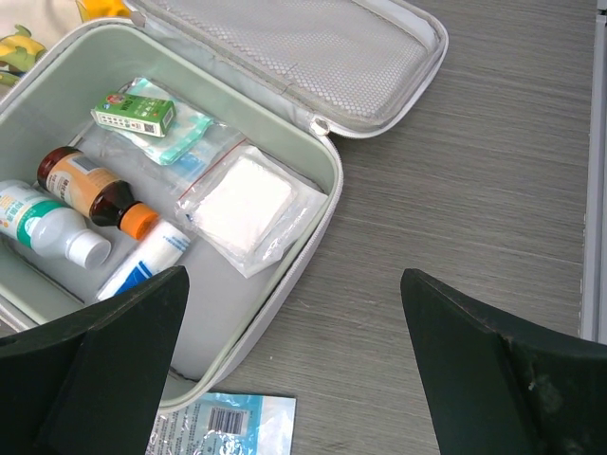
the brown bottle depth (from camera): 12 in
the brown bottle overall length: 4 in
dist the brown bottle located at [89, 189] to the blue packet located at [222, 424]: 9 in
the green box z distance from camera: 12 in
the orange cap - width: 1 in
